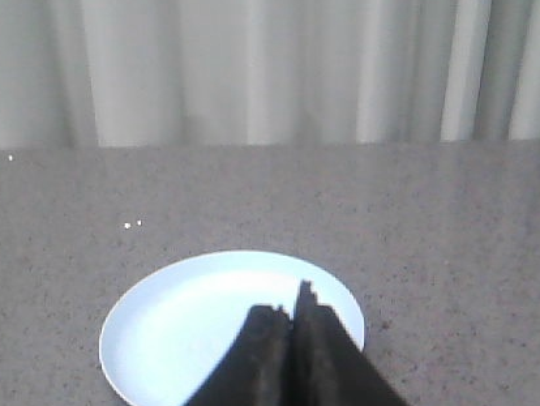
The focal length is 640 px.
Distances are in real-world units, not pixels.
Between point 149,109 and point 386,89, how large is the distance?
0.279 meters

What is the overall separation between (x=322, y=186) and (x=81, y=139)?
12.30 inches

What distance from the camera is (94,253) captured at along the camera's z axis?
574 mm

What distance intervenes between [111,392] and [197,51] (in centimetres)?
42.2

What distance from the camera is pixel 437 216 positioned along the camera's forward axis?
61.6 cm

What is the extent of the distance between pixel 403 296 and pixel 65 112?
0.477m

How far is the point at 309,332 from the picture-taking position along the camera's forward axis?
0.355 feet

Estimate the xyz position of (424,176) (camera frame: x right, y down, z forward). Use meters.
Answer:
(0.168, -0.028, 0.687)

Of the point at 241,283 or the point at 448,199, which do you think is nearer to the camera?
the point at 241,283

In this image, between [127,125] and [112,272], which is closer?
[112,272]

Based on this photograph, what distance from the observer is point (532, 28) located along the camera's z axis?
0.722 meters

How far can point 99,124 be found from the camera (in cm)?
76.0

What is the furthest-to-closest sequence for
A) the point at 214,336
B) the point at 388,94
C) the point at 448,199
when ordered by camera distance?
1. the point at 388,94
2. the point at 448,199
3. the point at 214,336

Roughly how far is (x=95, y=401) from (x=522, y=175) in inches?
19.37

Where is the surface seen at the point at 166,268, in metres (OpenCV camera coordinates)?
(-0.083, 0.052, 0.517)

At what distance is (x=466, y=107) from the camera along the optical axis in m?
0.756

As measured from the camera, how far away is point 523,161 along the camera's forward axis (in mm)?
716

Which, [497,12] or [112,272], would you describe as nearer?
[112,272]

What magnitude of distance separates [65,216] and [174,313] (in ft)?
0.653

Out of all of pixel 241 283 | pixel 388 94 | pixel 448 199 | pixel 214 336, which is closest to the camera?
pixel 214 336

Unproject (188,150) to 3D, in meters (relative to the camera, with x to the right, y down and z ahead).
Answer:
(-0.096, -0.062, 0.760)

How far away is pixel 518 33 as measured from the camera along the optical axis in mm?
732

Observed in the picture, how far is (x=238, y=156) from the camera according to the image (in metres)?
0.743
